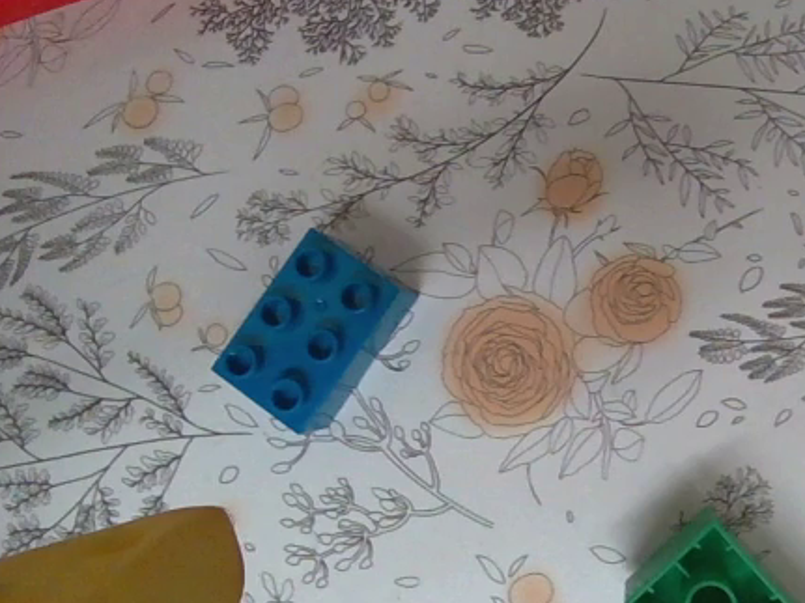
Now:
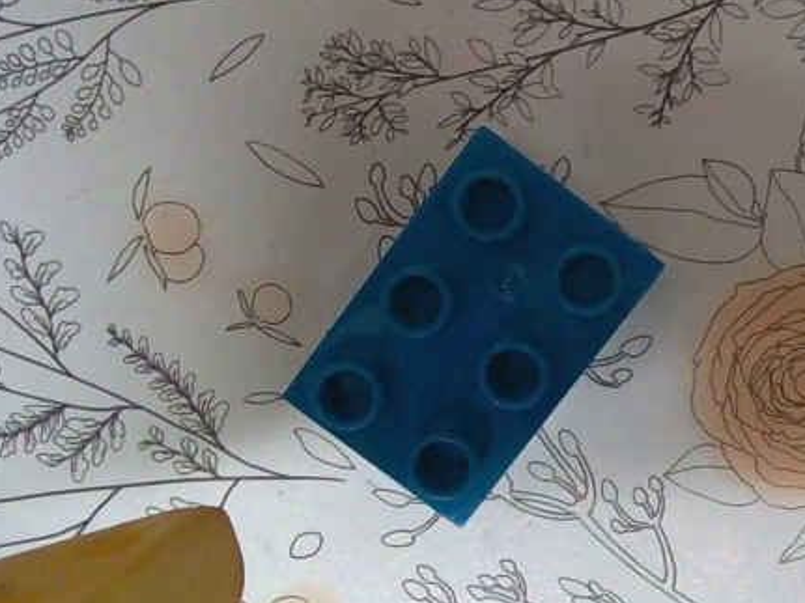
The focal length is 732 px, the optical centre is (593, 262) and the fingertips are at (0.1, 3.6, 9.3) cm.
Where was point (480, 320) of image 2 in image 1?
[306, 321]
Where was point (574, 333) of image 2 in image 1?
[351, 323]
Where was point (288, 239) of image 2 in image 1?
[226, 299]
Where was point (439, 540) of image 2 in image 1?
[304, 467]
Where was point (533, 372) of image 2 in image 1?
[330, 344]
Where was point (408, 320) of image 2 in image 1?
[270, 322]
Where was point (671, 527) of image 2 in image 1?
[435, 453]
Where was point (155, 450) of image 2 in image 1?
[148, 422]
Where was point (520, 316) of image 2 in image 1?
[325, 317]
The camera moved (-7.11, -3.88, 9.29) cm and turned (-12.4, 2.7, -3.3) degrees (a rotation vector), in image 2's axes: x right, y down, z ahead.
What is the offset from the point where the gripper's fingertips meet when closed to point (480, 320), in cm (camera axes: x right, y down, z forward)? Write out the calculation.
Match in image 1: (306, 321)
Lens distortion: small
Corrected for the turn = (306, 321) rotated by (12.4, -2.7, 3.3) degrees = (264, 143)
Shift in x = 264 − 480 = -216 px
Pixels from centre = 264 − 593 = -329 px
Depth = (focal length × move right − pixels from centre × move ahead) / shift = (732 × (-7.11) − (-329) × 9.29) / (-216) = (-5204.52 − (-3056.41)) / (-216) = -2148.11 / (-216) = 9.9 cm
Right of the camera = (x − centre x) × depth / focal length = (480 − 593) × 9.9 / 732 = -1.5 cm
Down from the camera = (y − centre y) × depth / focal length = (320 − 262) × 9.9 / 732 = 0.8 cm
Offset = (right, down, depth) − fingertips = (-1.5, 0.8, 9.9) − (0.1, 3.6, 9.3) = (-1.6, -2.8, 0.6) cm
If I closed now, would that point be between the fingertips? no
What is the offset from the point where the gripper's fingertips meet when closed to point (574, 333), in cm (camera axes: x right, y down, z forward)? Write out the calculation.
Match in image 1: (351, 323)
Lens distortion: small
Corrected for the turn = (351, 323) rotated by (12.4, -2.7, 3.3) degrees = (311, 148)
Shift in x = 311 − 574 = -263 px
Pixels from centre = 311 − 593 = -282 px
Depth = (focal length × move right − pixels from centre × move ahead) / shift = (732 × (-7.11) − (-282) × 9.29) / (-263) = (-5204.52 − (-2619.78)) / (-263) = -2584.74 / (-263) = 9.8 cm
Right of the camera = (x − centre x) × depth / focal length = (574 − 593) × 9.8 / 732 = -0.3 cm
Down from the camera = (y − centre y) × depth / focal length = (333 − 262) × 9.8 / 732 = 1.0 cm
Offset = (right, down, depth) − fingertips = (-0.3, 1.0, 9.8) − (0.1, 3.6, 9.3) = (-0.4, -2.6, 0.5) cm
If I closed now, would that point be between the fingertips? no
